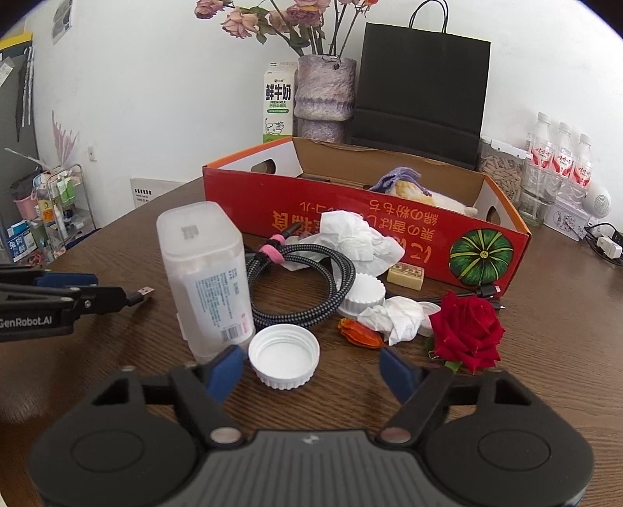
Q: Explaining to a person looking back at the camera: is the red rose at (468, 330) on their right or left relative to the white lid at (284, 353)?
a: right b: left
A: b
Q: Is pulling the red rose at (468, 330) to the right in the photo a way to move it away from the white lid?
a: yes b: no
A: a
